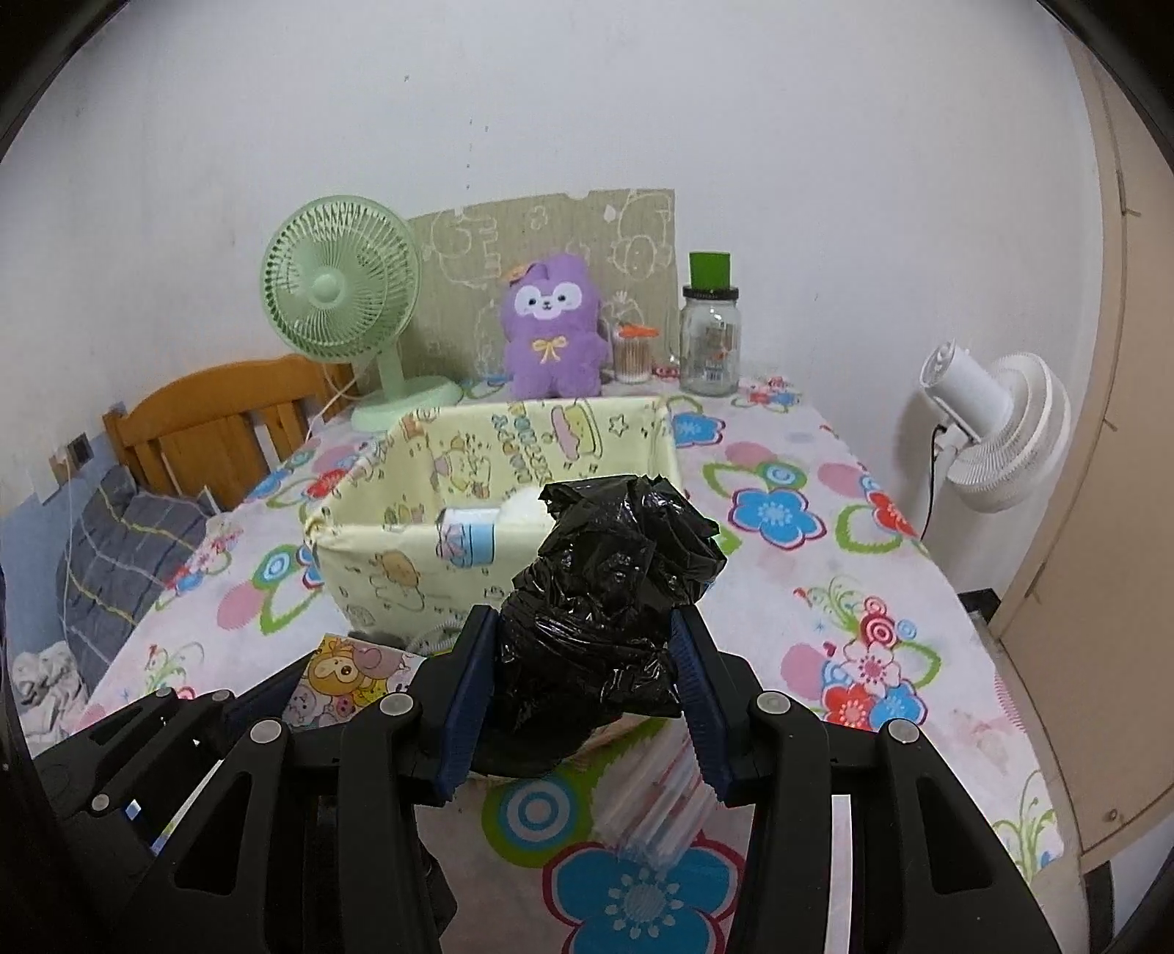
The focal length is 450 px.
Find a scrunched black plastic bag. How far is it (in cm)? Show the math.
Location: (629, 551)
Edge pixels: (503, 603), (668, 653)
Span in pixels = √((668 - 503)² + (653 - 603)²) = 172 px
Physical span ≈ 4.5 cm
Depth = focal length · physical span / span in pixels = 450 · 4.5 / 172 = 11.8 cm
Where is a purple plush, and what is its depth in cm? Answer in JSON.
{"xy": [556, 349], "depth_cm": 55.8}
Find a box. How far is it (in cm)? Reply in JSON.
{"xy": [405, 574], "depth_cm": 21.0}
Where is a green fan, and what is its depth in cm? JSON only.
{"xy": [340, 273], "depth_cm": 41.7}
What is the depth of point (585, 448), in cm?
32.9
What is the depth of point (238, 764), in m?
0.052
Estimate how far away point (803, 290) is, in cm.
60.2
